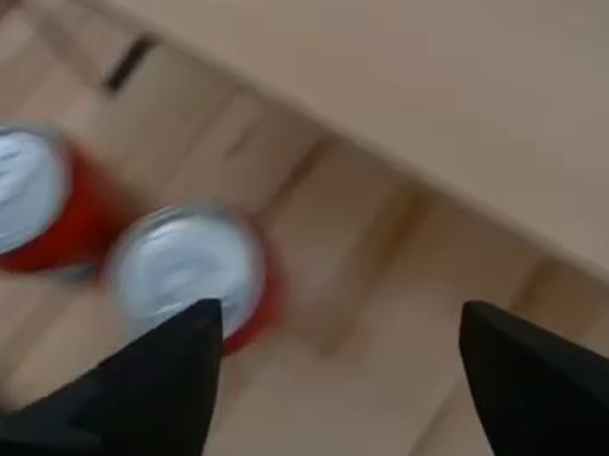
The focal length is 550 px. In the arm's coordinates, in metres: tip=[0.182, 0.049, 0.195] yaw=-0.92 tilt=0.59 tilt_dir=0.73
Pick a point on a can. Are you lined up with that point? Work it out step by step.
Can: at (33, 212)
Where the gripper would land: (334, 352)
Error right in the image ≈ -0.118 m
Error up in the image ≈ 0.050 m
Image right, in the arm's axes = (cos(yaw), sin(yaw)) = (cos(-0.92), sin(-0.92)) = (0.606, -0.796)
Image up, in the arm's axes = (-sin(yaw), cos(yaw)) = (0.796, 0.606)
Move = error right × image right + error up × image up = -0.118 × (0.606, -0.796) + 0.050 × (0.796, 0.606) = (-0.032, 0.124) m
Goal = tip + move = (0.182, 0.049) + (-0.032, 0.124) = (0.150, 0.173) m
Distance to move = √((-0.032)² + 0.124²) = 0.128 m
Lined up (within 0.02 m)? 0.128 ≥ 0.02, so no
